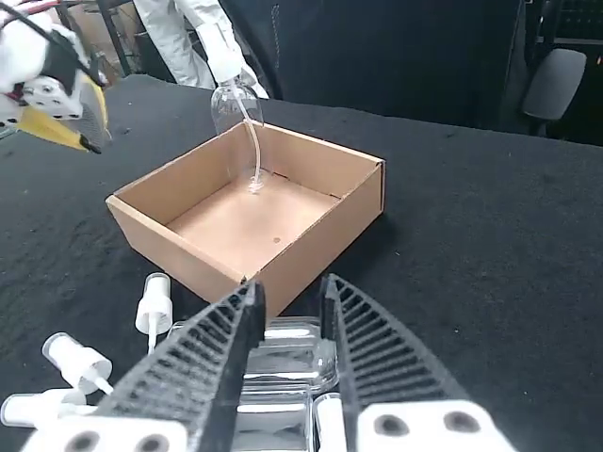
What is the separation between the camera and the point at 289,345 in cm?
26.1

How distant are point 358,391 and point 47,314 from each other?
321 mm

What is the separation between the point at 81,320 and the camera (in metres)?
0.32

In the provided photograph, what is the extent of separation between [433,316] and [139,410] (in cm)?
22.3

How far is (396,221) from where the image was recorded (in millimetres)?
343

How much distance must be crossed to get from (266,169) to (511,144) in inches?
9.33

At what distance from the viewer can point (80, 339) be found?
0.999 feet

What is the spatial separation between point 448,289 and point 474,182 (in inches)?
4.90

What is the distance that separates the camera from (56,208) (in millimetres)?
433

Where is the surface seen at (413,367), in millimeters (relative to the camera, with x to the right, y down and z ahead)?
(22, 30, 92)

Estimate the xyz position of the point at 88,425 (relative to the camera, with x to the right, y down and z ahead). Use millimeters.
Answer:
(-39, 35, 75)

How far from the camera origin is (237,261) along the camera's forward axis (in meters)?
0.35

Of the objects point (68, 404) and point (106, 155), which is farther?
point (106, 155)

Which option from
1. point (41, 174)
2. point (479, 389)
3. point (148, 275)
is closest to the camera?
point (479, 389)

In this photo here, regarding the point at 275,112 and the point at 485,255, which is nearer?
the point at 485,255

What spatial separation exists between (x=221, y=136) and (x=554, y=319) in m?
0.31

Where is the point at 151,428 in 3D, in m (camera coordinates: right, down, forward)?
(-0.027, 0.035, 0.074)

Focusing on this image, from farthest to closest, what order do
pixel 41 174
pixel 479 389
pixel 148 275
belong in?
pixel 41 174 > pixel 148 275 > pixel 479 389

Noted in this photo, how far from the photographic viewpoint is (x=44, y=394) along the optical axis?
262 millimetres

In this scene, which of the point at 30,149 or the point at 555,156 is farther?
the point at 30,149

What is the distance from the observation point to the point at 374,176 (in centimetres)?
33.1

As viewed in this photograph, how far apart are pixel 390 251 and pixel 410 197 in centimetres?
6.8

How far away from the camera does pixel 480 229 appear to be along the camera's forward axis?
1.067 feet
